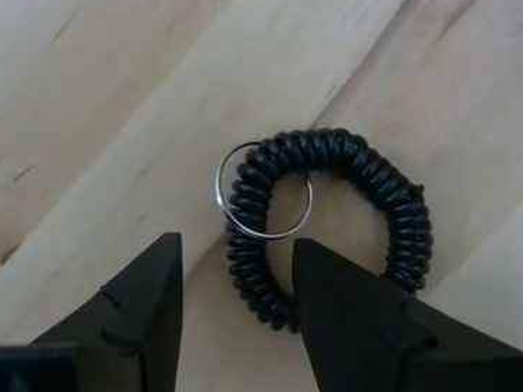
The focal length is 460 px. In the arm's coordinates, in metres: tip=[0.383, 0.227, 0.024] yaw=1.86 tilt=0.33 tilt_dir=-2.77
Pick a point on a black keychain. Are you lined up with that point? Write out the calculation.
Black keychain: pixel (327, 223)
Spot straight below the gripper: (240, 245)
Error right in the image: about 0.025 m
Error up in the image: about 0.005 m
Image right, in the arm's axes = (cos(yaw), sin(yaw)) = (cos(1.86), sin(1.86)) = (-0.285, 0.958)
Image up, in the arm's axes = (-sin(yaw), cos(yaw)) = (-0.958, -0.285)
Move = error right * image right + error up * image up = 0.025 * (-0.285, 0.958) + 0.005 * (-0.958, -0.285) = (-0.012, 0.023) m
Goal = tip + move = (0.383, 0.227) + (-0.012, 0.023) = (0.371, 0.250) m
Length of the move = sqrt((-0.012)^2 + 0.023^2) = 0.026 m
Lined up (within 0.02 m)? 0.026 >= 0.02, so no
